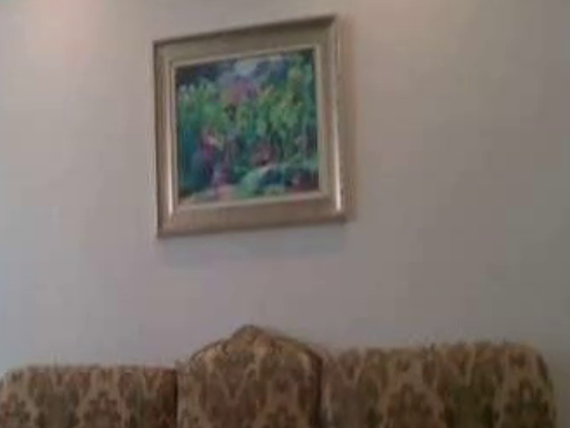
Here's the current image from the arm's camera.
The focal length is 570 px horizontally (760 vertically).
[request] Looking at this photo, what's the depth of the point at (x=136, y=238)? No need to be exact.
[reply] 238 centimeters
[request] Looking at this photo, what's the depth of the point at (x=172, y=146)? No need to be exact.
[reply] 242 centimeters
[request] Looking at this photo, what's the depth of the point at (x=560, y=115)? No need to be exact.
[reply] 238 centimeters
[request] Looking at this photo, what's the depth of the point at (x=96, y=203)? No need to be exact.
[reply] 241 centimeters
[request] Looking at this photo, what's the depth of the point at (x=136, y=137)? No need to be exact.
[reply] 245 centimeters
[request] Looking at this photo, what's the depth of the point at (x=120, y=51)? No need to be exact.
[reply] 251 centimeters
